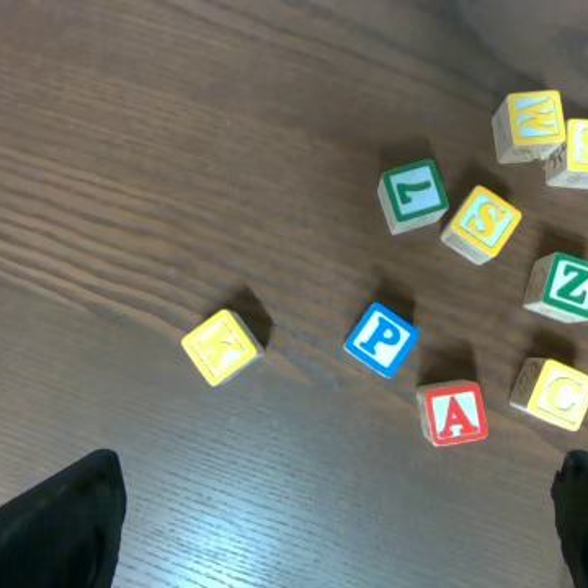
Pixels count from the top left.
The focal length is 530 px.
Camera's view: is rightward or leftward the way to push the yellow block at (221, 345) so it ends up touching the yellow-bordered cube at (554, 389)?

rightward

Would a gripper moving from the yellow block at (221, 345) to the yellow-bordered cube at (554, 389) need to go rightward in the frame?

yes

